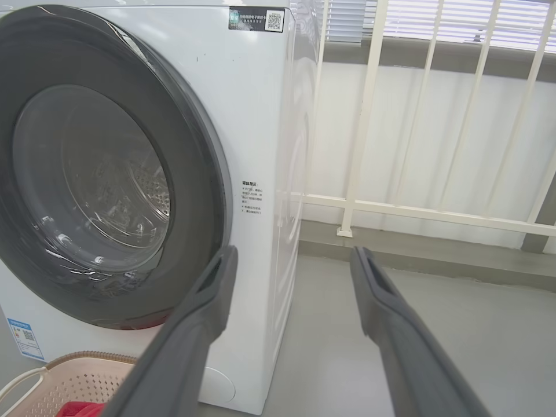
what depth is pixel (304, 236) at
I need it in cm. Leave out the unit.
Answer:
132.2
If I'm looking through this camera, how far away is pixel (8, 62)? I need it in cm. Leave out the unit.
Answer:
39.0
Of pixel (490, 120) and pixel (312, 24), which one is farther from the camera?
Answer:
pixel (490, 120)
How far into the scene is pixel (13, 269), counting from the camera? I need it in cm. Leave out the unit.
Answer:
50.1
